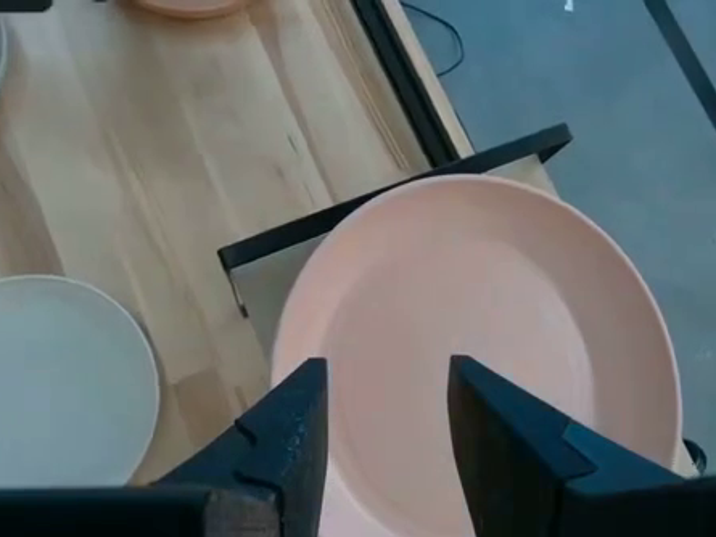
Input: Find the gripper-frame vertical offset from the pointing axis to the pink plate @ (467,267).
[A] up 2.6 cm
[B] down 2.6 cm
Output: B
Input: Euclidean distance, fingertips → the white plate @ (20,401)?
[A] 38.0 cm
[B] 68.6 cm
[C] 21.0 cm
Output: A
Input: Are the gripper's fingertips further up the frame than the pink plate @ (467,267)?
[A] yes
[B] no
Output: B
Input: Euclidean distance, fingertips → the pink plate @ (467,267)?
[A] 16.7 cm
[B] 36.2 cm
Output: A
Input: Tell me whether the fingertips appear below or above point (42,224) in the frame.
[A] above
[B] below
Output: B
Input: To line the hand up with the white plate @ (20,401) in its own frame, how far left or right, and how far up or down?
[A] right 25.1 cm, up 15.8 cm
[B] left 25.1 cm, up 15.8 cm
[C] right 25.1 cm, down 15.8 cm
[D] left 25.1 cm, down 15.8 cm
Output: D
